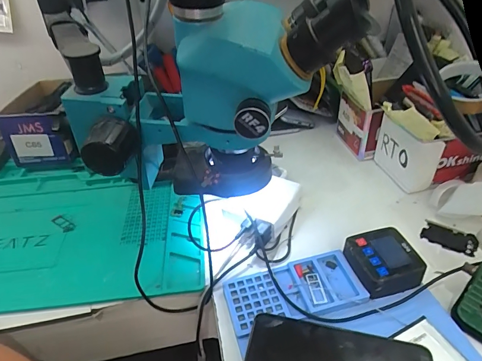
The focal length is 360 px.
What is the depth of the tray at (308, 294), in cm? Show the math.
Edge pixels: (229, 310), (355, 274)
True span ≈ 14.8 cm
Apparent span = √((355 − 229)² + (310 − 274)²) = 131 px
Distance = focal length × true span / apparent span = 360 × 14.8 / 131 = 40.7 cm
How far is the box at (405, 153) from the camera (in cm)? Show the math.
Edge pixels: (376, 143), (436, 170)
True span ≈ 10.1 cm
Apparent span = √((436 − 376)² + (170 − 143)²) = 66 px
Distance = focal length × true span / apparent span = 360 × 10.1 / 66 = 55.1 cm
